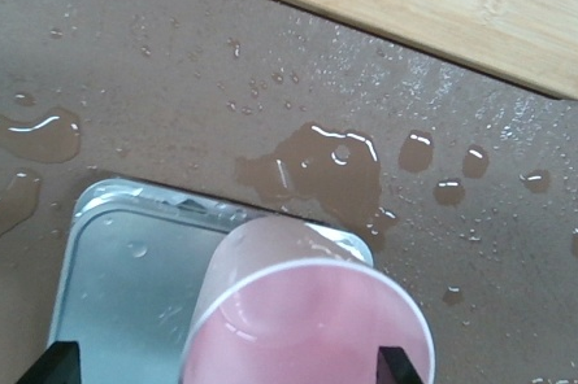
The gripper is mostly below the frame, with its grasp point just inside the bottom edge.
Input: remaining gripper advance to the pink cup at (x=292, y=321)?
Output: 0.068 metres
